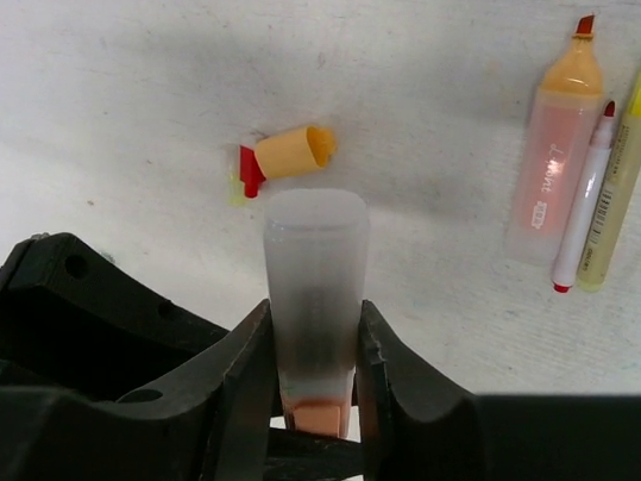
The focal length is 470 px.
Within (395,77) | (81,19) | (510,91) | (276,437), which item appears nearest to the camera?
(276,437)

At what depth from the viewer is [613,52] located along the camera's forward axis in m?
0.17

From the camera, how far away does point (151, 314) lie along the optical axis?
154 millimetres

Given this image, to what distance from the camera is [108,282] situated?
0.15 metres

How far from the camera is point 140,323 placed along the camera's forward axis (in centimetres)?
14.9

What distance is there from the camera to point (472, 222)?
0.23 metres

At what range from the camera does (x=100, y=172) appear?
0.39 metres

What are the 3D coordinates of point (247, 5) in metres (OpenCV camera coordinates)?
(-0.037, -0.121, 0.246)

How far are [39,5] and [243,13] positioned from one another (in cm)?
18.0

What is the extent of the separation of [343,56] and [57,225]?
372 mm

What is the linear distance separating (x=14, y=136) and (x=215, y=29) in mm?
279

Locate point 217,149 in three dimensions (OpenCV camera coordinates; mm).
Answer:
(-66, -58, 305)

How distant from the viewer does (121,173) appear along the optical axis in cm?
37.3

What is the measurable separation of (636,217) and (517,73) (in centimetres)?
7.9

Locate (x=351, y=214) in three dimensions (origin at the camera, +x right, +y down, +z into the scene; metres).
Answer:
(0.008, -0.006, 0.114)

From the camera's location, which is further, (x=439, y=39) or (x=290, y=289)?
(x=439, y=39)

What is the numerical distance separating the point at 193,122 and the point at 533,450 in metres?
0.30

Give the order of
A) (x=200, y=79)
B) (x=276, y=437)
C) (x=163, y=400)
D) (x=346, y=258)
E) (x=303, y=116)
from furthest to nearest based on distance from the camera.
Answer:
(x=200, y=79) → (x=303, y=116) → (x=276, y=437) → (x=346, y=258) → (x=163, y=400)

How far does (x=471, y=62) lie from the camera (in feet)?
0.66

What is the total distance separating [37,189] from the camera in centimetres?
45.8

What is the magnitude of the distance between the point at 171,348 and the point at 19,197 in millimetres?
432

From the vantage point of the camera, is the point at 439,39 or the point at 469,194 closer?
the point at 439,39

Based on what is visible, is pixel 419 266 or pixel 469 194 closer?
pixel 469 194
